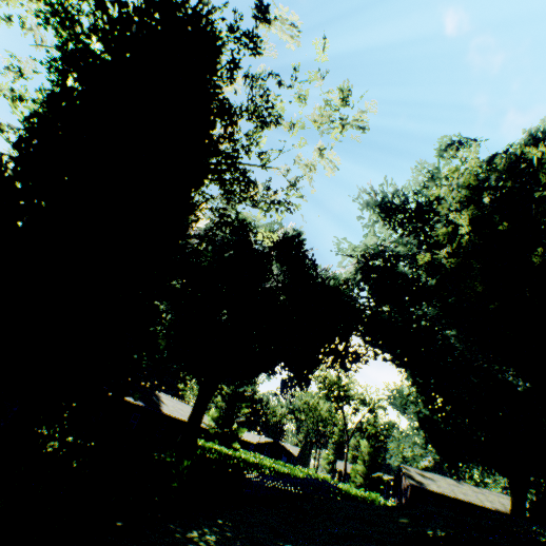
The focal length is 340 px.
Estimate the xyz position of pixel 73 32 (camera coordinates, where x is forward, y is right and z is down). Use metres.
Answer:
(11.29, -6.37, -7.68)

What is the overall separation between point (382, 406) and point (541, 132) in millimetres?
48659

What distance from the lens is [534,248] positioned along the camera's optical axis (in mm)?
21725

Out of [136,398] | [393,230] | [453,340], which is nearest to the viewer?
[136,398]

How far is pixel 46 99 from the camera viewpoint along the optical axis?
562 inches

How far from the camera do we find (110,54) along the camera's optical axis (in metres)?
12.3

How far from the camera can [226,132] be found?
43.5 ft

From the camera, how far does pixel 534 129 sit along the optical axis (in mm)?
25295

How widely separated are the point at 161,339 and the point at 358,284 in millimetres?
21592

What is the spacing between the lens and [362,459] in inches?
2509

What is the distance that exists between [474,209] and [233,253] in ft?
70.1

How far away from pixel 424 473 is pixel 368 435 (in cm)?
1145

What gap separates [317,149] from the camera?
1389cm

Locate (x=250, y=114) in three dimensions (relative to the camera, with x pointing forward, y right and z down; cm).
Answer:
(1307, -84, -598)

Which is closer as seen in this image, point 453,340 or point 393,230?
point 453,340

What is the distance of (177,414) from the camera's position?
40.3 meters

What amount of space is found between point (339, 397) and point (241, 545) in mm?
53492

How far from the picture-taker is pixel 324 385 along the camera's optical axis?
5794cm

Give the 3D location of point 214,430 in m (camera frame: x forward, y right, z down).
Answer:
(63.35, -11.04, 30.13)

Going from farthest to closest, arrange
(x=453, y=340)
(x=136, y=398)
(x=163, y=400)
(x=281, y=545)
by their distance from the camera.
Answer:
(x=163, y=400)
(x=453, y=340)
(x=136, y=398)
(x=281, y=545)

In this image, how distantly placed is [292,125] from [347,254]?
21.8 meters

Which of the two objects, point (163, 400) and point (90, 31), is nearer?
point (90, 31)
